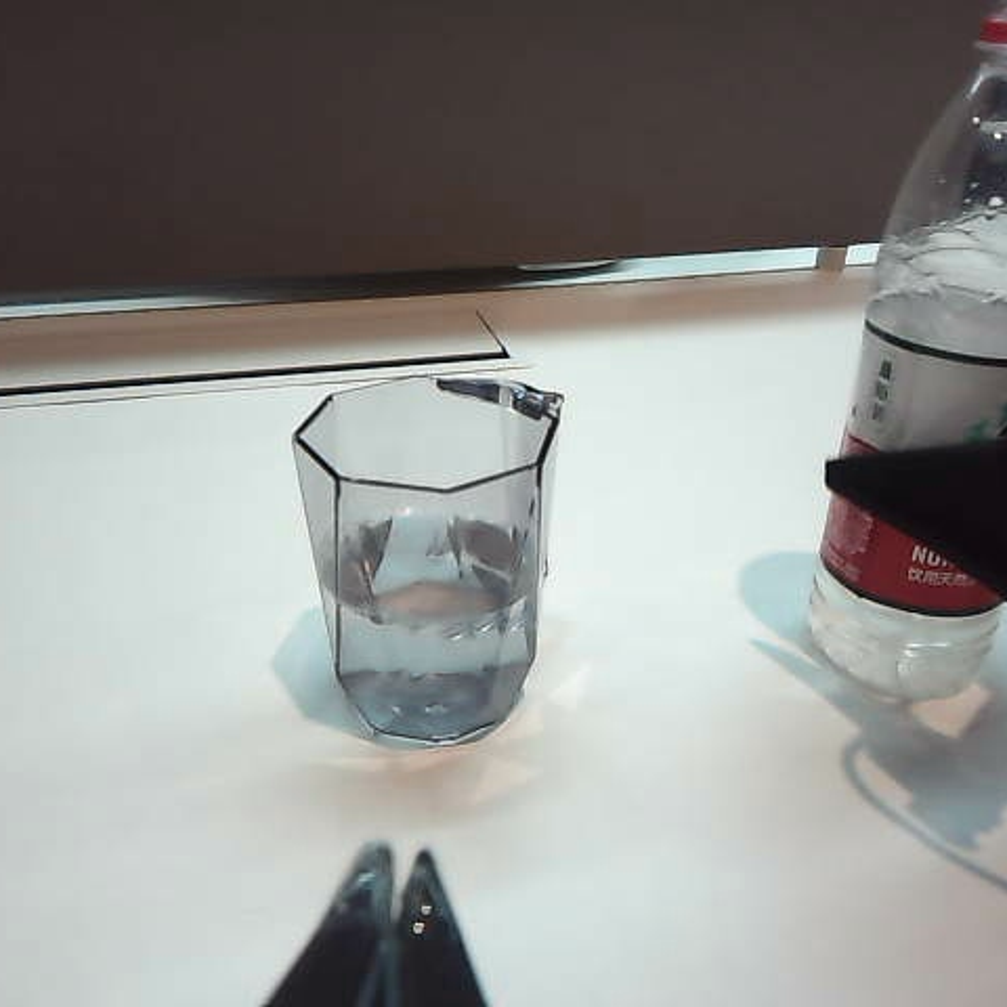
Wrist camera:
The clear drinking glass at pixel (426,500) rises 10.5cm from the table.
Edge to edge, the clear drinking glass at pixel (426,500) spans 7.4cm.
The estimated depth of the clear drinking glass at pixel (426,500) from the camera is 26.9cm.
